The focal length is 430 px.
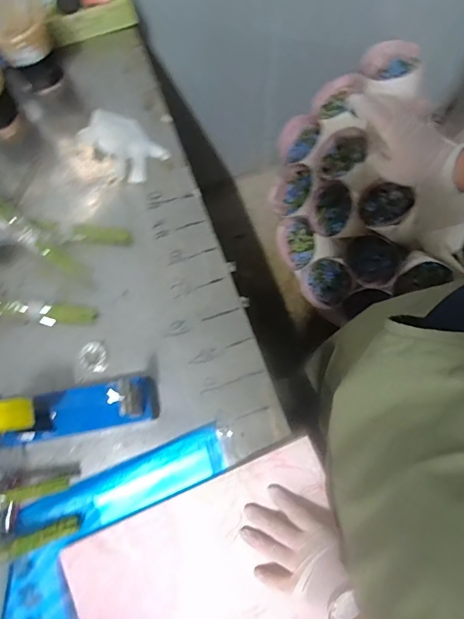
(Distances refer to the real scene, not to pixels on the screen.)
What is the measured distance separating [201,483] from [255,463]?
0.237 feet

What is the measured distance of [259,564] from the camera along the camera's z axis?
51.1 cm

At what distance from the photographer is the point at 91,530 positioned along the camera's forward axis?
52.5 centimetres

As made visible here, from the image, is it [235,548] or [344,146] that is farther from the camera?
[344,146]

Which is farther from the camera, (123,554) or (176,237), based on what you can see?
(176,237)

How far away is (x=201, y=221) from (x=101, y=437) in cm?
34.2

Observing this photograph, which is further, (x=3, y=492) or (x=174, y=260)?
(x=174, y=260)

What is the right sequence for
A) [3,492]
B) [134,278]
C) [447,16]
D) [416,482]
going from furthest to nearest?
[447,16], [134,278], [3,492], [416,482]

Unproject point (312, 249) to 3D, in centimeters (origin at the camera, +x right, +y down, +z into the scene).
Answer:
(17.8, -13.2, 94.2)

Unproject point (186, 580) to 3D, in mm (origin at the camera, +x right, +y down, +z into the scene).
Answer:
(-53, 319, 502)

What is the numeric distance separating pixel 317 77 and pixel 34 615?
4.211 ft

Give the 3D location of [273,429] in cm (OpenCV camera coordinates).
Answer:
(5.6, 16.2, 57.6)

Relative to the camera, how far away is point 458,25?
3.785ft

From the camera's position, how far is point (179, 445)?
0.56 meters

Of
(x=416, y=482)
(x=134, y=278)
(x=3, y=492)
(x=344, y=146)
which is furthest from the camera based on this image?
(x=344, y=146)

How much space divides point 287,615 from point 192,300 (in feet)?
1.33

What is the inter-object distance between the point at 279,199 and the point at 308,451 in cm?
61.5

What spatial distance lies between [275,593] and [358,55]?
117.9 centimetres

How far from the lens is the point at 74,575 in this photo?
505 millimetres

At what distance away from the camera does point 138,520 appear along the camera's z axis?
525 millimetres

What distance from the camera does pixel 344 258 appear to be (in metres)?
0.90

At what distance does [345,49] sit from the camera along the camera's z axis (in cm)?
109.5

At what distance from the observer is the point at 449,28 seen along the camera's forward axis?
117.0 centimetres
